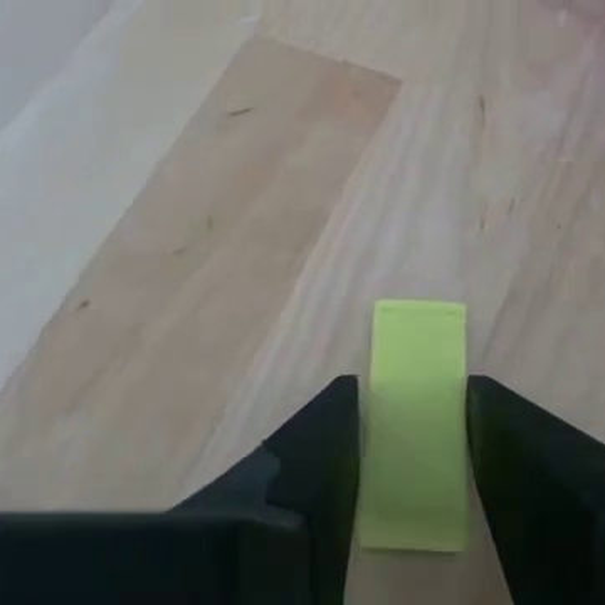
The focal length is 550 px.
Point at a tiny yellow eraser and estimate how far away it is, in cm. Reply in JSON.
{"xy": [415, 459], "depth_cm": 10.6}
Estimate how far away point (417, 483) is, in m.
0.104
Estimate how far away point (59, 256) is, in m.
0.130
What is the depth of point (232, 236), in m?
0.131
